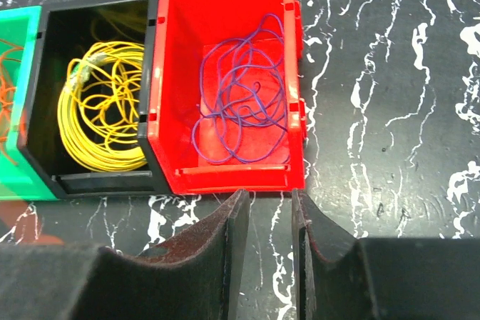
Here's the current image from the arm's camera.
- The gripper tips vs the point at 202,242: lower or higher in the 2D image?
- higher
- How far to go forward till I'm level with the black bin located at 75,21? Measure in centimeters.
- ~21.3 cm
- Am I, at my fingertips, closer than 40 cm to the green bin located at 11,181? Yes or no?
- yes
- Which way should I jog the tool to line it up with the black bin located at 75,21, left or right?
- left
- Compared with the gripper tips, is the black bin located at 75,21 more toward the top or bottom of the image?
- top
